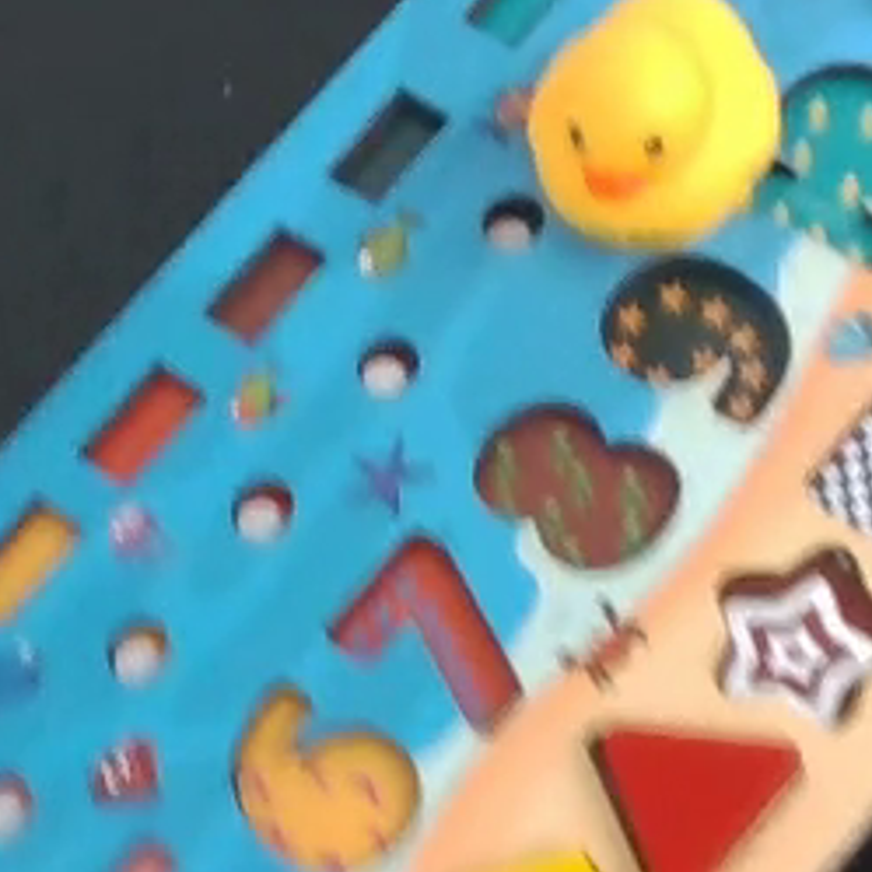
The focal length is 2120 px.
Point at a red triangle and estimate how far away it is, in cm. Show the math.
Position in the image: (684, 789)
Opposite edges: (626, 829), (798, 751)
Size in the image = √((798 - 626)² + (829 - 751)²) = 189 px
Actual size ≈ 3.3 cm
Distance = focal length · actual size / size in the image = 2120 · 3.3 / 189 = 37.0 cm
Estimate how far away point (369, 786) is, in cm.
38.6
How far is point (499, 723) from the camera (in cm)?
38.5
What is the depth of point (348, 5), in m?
0.461
